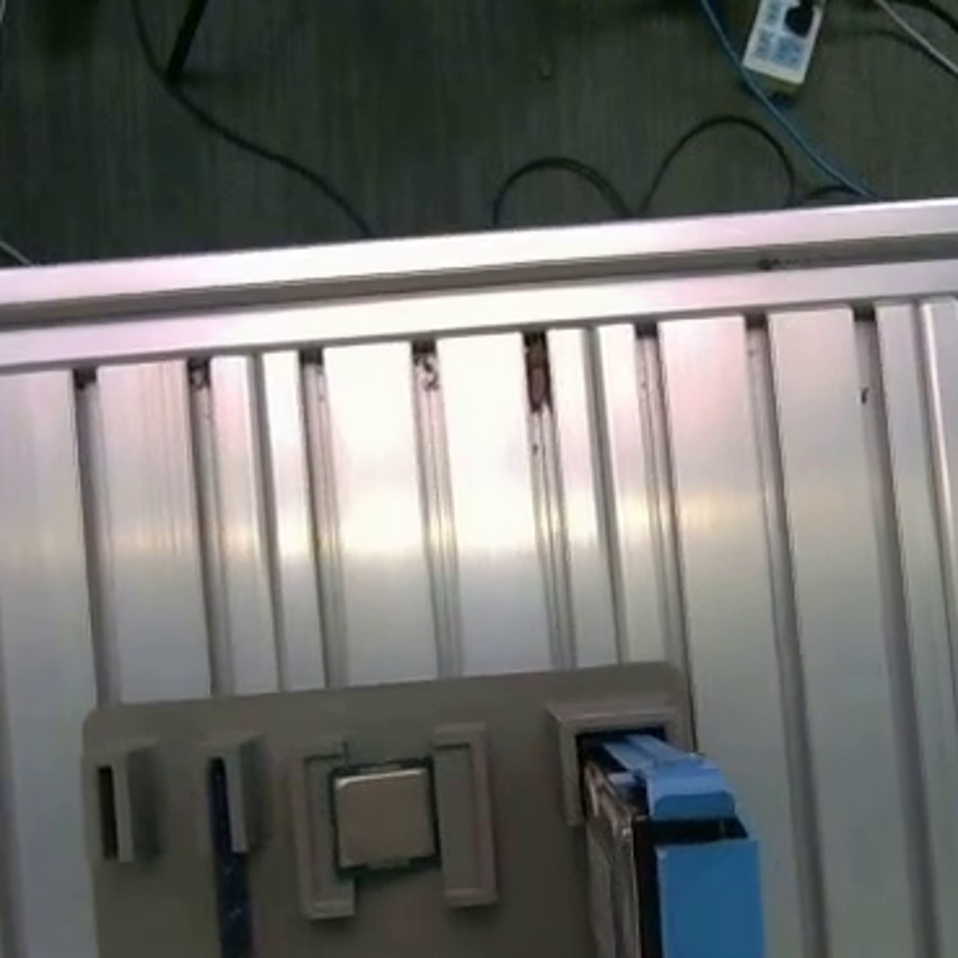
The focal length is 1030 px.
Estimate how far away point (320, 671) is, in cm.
36.1
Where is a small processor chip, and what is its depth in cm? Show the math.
Location: (385, 816)
Opposite edges: (380, 767), (388, 868)
Size in pixels = √((388 - 380)² + (868 - 767)²) = 101 px
Actual size ≈ 3.4 cm
Depth = focal length · actual size / size in pixels = 1030 · 3.4 / 101 = 34.7 cm
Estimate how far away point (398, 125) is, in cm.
122.2
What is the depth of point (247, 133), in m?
1.22
